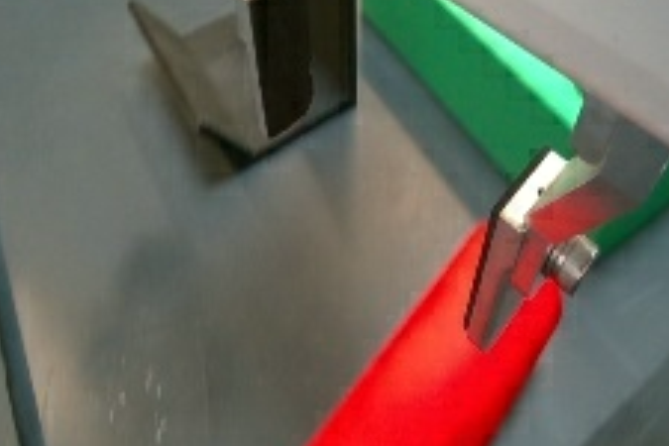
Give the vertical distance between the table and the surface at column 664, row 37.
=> 163 mm.
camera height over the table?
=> 196 mm.
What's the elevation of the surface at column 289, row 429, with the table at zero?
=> 0 mm.
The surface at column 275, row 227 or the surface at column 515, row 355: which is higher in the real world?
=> The surface at column 515, row 355.
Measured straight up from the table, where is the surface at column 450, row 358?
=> 45 mm.
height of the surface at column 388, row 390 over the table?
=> 44 mm.
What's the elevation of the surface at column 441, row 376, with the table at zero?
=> 45 mm.
